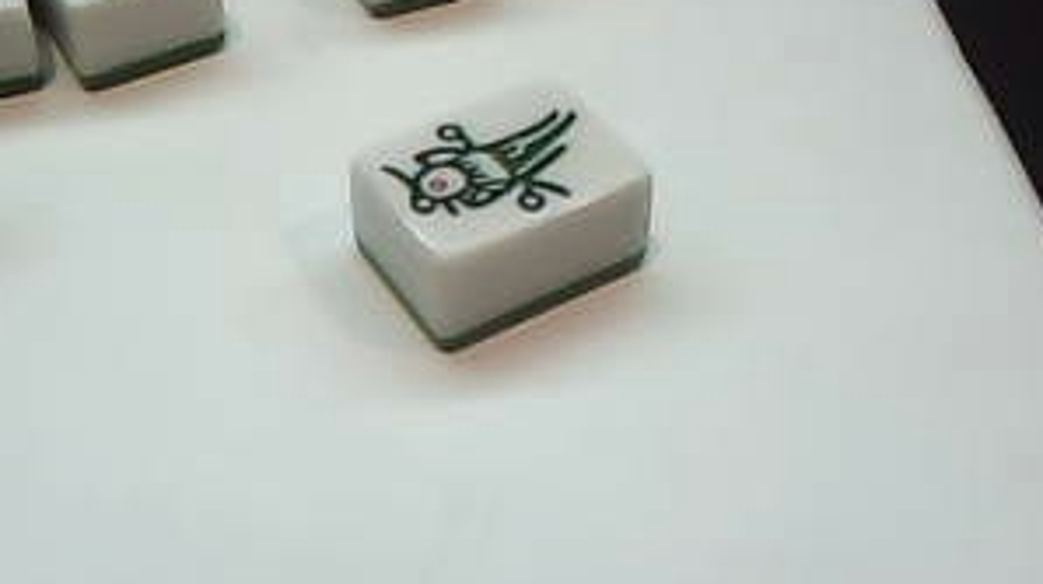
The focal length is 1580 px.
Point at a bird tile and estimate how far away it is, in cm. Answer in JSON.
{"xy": [505, 218], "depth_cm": 26.0}
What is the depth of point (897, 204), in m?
0.291
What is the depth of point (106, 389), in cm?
26.3
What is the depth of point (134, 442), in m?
0.255
